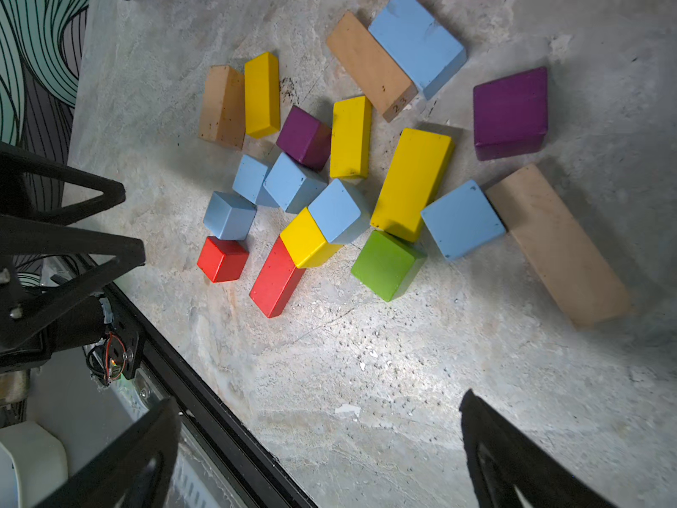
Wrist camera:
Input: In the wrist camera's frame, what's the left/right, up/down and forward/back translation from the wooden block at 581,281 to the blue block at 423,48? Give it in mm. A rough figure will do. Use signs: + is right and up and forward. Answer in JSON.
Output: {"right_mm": -60, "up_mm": 126, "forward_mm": 38}
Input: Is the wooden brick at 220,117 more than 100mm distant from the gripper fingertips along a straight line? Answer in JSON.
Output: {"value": true}
